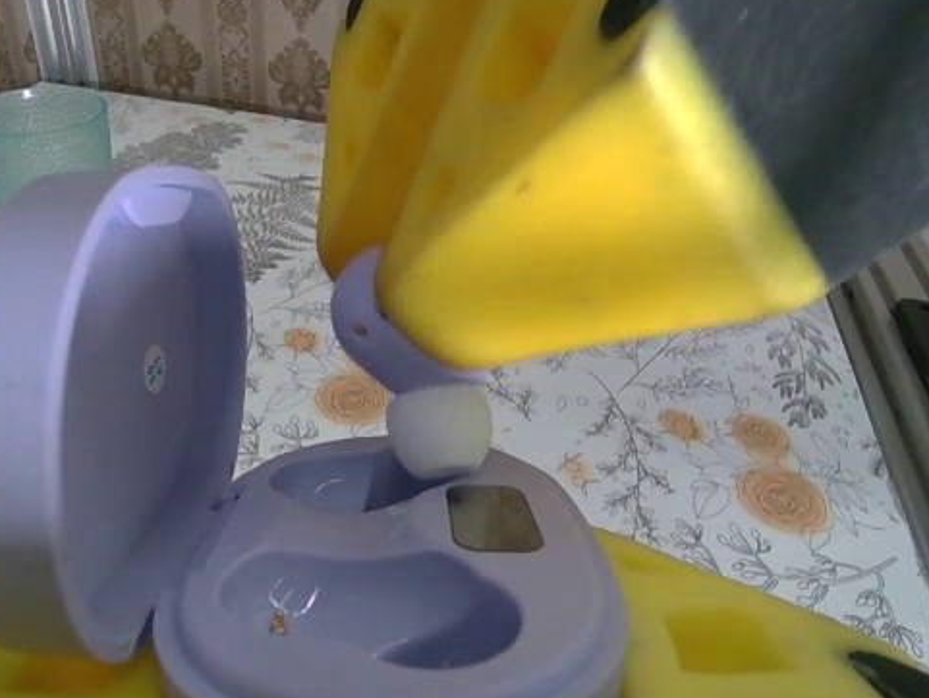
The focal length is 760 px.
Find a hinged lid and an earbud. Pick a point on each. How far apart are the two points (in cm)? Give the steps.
Hinged lid: pixel (91, 399), depth ~ 6.7 cm
Earbud: pixel (439, 424), depth ~ 8.5 cm
Difference across the image ~ 3.3 cm
Depth difference = 8.5 - 6.7 = 1.8 cm
Straight-line distance = sqrt(difference across the image**2 + depth difference**2) = sqrt(3.3**2 + 1.8**2) = 3.8 cm
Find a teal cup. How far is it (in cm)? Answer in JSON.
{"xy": [74, 138], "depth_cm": 41.0}
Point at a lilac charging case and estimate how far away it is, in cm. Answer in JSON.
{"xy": [335, 606], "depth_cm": 6.6}
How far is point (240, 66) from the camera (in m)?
0.75
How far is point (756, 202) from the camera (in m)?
0.06
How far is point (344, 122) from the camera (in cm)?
9.5
